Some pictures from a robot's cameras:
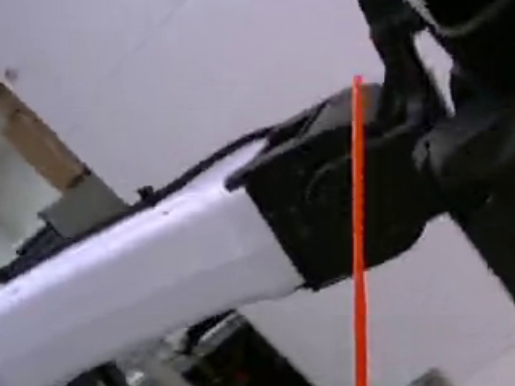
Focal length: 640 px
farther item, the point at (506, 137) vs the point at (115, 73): point at (115, 73)
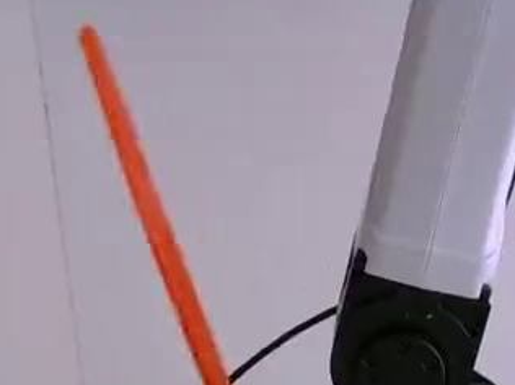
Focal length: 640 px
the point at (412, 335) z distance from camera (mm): 249
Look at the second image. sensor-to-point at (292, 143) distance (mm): 768
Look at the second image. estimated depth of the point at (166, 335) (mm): 864
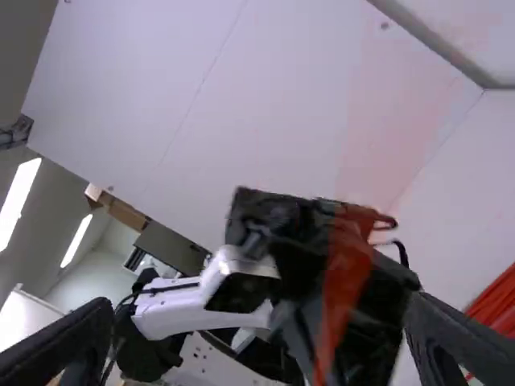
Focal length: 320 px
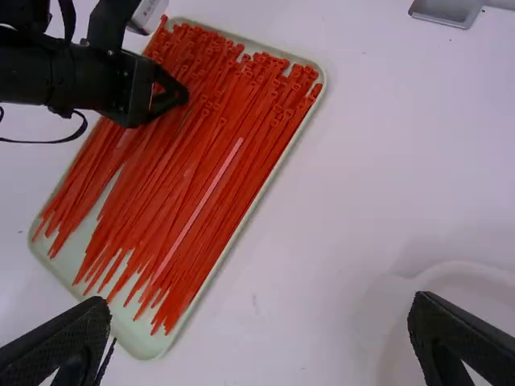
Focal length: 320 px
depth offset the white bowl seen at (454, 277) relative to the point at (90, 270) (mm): -143
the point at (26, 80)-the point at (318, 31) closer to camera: point at (26, 80)
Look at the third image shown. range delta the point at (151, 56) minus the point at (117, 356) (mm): 362
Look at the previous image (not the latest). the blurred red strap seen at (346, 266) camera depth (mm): 200
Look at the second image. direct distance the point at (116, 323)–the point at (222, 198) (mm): 236
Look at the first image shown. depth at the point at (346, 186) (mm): 226
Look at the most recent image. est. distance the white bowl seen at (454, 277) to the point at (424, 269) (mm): 38
